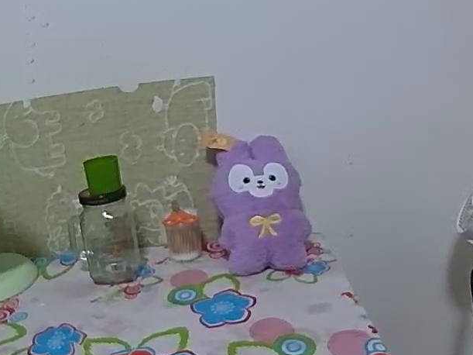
Suppose the camera were aimed squarely at the purple plush rabbit. Which way, left or right, should it pan to center the green lid?
Options: right | left
left
Would a hand coming straight in from the right edge of the frame pass the green lid's horizontal position before reaching the purple plush rabbit's?
Options: yes | no
no
